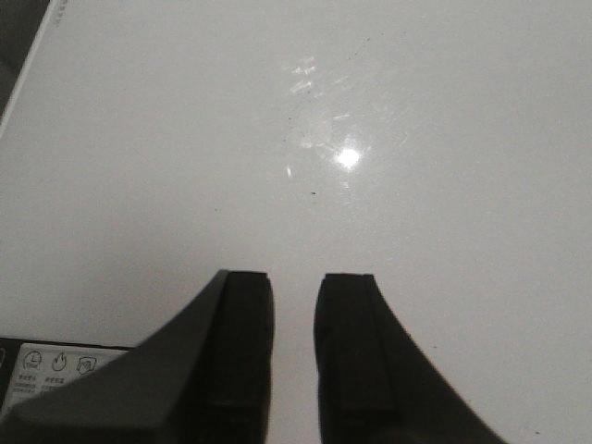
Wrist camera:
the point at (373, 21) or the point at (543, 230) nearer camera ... the point at (543, 230)
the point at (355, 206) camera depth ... 32 centimeters
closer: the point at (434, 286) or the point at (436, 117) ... the point at (434, 286)
